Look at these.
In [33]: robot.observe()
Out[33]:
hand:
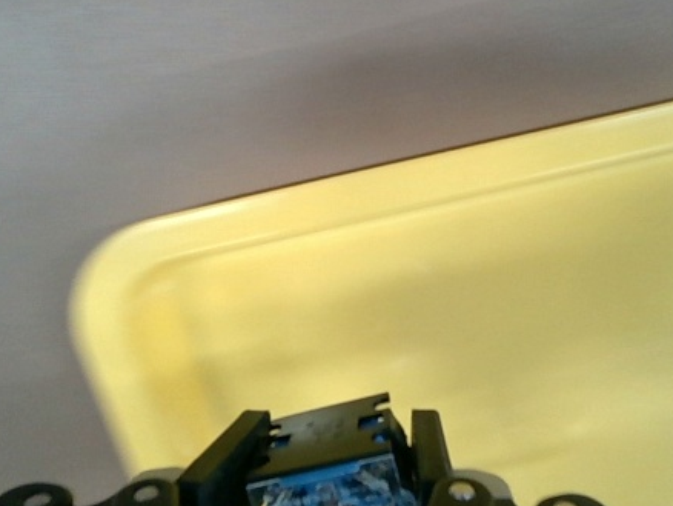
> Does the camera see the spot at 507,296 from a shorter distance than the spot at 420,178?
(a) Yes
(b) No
(b)
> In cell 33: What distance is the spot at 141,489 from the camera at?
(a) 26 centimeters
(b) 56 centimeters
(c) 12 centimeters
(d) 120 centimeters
(c)
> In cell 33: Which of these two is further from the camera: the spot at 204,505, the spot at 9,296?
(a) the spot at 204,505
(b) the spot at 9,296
(b)
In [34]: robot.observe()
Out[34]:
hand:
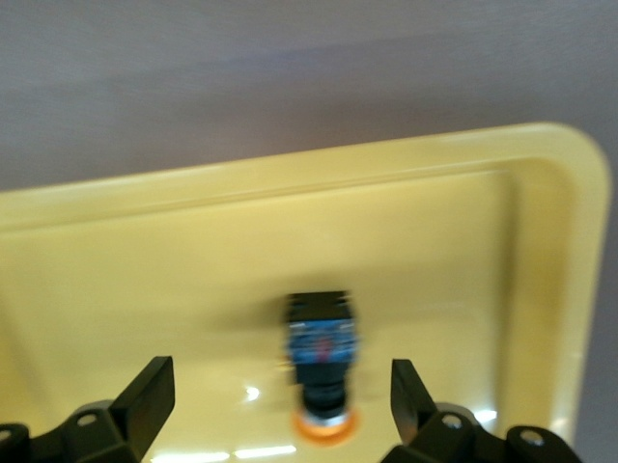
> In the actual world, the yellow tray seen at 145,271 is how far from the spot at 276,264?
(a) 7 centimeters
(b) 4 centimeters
(a)
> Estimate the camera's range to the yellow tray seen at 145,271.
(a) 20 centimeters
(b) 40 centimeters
(a)
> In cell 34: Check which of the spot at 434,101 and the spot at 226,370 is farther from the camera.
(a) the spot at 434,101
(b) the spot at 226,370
(b)
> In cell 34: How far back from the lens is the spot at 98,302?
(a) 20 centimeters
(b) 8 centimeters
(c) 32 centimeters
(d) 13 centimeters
(a)
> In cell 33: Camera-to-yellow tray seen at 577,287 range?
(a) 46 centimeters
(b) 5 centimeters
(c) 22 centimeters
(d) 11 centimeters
(c)
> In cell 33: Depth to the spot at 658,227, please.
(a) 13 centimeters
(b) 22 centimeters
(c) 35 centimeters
(b)
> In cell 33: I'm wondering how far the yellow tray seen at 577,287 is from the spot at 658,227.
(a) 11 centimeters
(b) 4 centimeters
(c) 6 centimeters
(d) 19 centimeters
(b)
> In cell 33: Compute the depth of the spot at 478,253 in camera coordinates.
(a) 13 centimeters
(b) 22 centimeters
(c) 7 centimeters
(b)
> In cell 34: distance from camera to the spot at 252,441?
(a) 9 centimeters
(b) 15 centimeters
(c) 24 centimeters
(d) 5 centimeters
(c)
